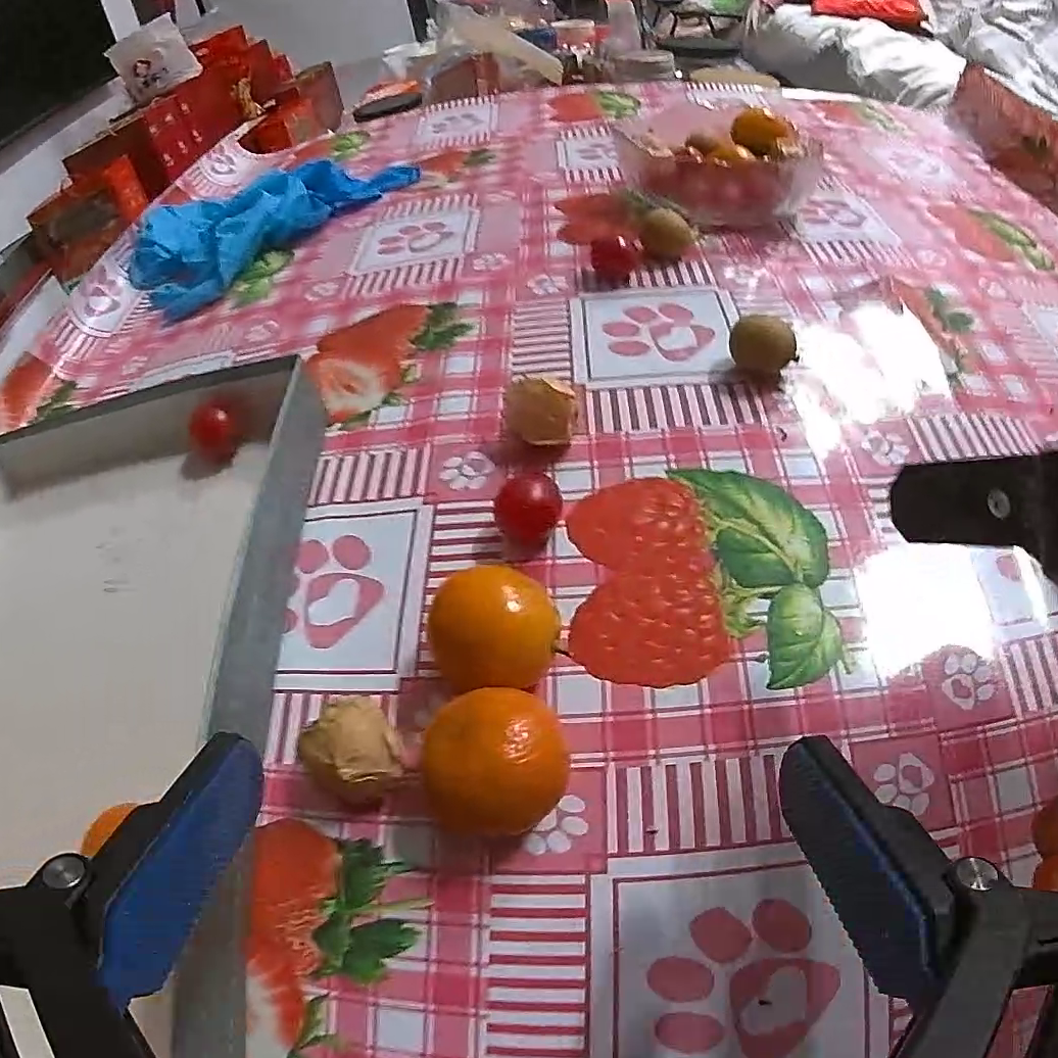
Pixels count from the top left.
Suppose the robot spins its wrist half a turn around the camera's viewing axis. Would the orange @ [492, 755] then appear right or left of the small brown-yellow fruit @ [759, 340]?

right

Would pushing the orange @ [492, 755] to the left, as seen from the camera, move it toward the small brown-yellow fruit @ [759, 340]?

no

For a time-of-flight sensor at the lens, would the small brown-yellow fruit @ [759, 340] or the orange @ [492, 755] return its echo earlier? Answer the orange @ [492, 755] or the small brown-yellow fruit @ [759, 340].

the orange

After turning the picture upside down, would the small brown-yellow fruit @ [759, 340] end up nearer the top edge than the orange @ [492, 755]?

no

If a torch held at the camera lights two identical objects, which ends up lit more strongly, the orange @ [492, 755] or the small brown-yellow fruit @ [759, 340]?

the orange

